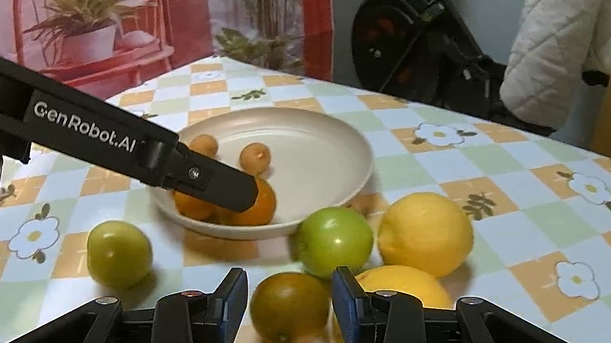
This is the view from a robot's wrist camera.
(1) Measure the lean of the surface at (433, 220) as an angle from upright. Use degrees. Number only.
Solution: 75
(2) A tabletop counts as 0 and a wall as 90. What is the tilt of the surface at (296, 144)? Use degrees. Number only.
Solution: 5
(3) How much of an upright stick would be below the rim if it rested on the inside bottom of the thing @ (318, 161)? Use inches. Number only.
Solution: 0.8
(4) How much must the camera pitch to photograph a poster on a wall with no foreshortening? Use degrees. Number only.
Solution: 33
